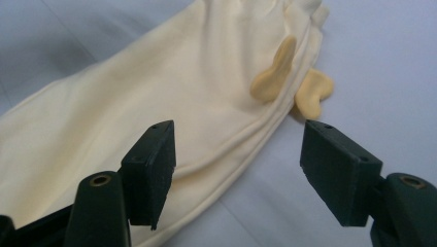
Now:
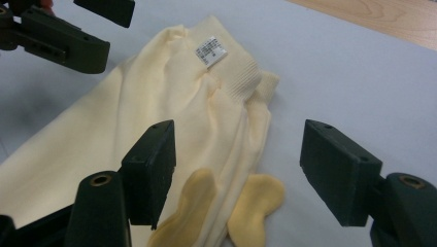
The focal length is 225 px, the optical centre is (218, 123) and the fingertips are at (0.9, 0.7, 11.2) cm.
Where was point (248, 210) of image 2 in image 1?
[310, 90]
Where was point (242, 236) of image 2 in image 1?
[306, 104]
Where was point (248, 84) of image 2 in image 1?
[313, 4]
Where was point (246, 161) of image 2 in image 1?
[308, 57]
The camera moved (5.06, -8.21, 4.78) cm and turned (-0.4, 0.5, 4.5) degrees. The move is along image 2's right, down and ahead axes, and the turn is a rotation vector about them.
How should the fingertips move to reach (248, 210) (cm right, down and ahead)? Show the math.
Match in image 1: (310, 90)
Lens distortion: small
Without the rotation = (310, 90) rotated by (0.4, -0.5, -4.5) degrees = (305, 81)
Shift in y = 81 − 210 = -129 px
Pixels from centre = 81 − 123 = -42 px
Depth = (focal length × move down − pixels from centre × move ahead) ÷ shift = (225 × (-8.21) − (-42) × 4.78) ÷ (-129) = (-1847.25 − (-200.76)) ÷ (-129) = -1646.49 ÷ (-129) = 12.8 cm
Right of the camera = (x − centre x) × depth ÷ focal length = (248 − 218) × 12.8 ÷ 225 = 1.7 cm
Down from the camera = (y − centre y) × depth ÷ focal length = (210 − 123) × 12.8 ÷ 225 = 4.9 cm
Offset = (right, down, depth) − fingertips = (1.7, 4.9, 12.8) − (0.9, 0.7, 11.2) = (0.8, 4.2, 1.6) cm
Between the fingers? no
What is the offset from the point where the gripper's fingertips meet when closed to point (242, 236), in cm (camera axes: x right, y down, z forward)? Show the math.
Match in image 1: (306, 104)
Lens distortion: small
Without the rotation = (306, 104) rotated by (0.4, -0.5, -4.5) degrees = (302, 96)
Shift in y = 96 − 236 = -140 px
Pixels from centre = 96 − 123 = -27 px
Depth = (focal length × move down − pixels from centre × move ahead) ÷ shift = (225 × (-8.21) − (-27) × 4.78) ÷ (-140) = (-1847.25 − (-129.06)) ÷ (-140) = -1718.19 ÷ (-140) = 12.3 cm
Right of the camera = (x − centre x) × depth ÷ focal length = (242 − 218) × 12.3 ÷ 225 = 1.3 cm
Down from the camera = (y − centre y) × depth ÷ focal length = (236 − 123) × 12.3 ÷ 225 = 6.2 cm
Offset = (right, down, depth) − fingertips = (1.3, 6.2, 12.3) − (0.9, 0.7, 11.2) = (0.4, 5.5, 1.1) cm
Between the fingers? no
